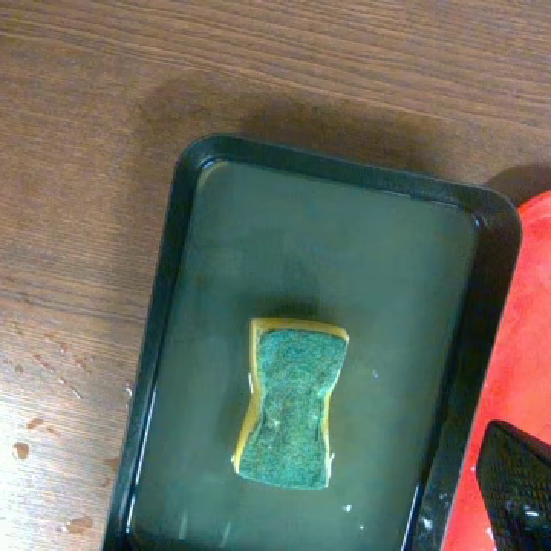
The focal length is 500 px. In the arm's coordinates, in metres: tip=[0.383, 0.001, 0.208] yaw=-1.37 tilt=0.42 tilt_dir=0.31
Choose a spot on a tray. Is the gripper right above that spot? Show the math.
Tray: pixel (317, 238)
Spot straight below the gripper: (254, 322)
Error right in the picture ≈ 0.038 m
Error up in the picture ≈ 0.050 m
Picture right, in the arm's axes = (cos(yaw), sin(yaw)) = (cos(-1.37), sin(-1.37)) = (0.199, -0.980)
Picture up, in the arm's axes = (-sin(yaw), cos(yaw)) = (0.980, 0.199)
Move = error right · picture right + error up · picture up = 0.038 · (0.199, -0.980) + 0.050 · (0.980, 0.199) = (0.057, -0.027) m
Goal = tip + move = (0.383, 0.001) + (0.057, -0.027) = (0.440, -0.026) m
Distance to move = √(0.057² + (-0.027)²) = 0.063 m
Lined up (within 0.02 m)? 0.063 ≥ 0.02, so no
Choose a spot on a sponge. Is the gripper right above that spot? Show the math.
Sponge: pixel (283, 458)
Spot straight below the gripper: (254, 322)
Error right in the picture ≈ 0.019 m
Error up in the picture ≈ -0.078 m
Picture right, in the arm's axes = (cos(yaw), sin(yaw)) = (cos(-1.37), sin(-1.37)) = (0.199, -0.980)
Picture up, in the arm's axes = (-sin(yaw), cos(yaw)) = (0.980, 0.199)
Move = error right · picture right + error up · picture up = 0.019 · (0.199, -0.980) + (-0.078) · (0.980, 0.199) = (-0.073, -0.034) m
Goal = tip + move = (0.383, 0.001) + (-0.073, -0.034) = (0.310, -0.033) m
Distance to move = √((-0.073)² + (-0.034)²) = 0.081 m
Lined up (within 0.02 m)? 0.081 ≥ 0.02, so no
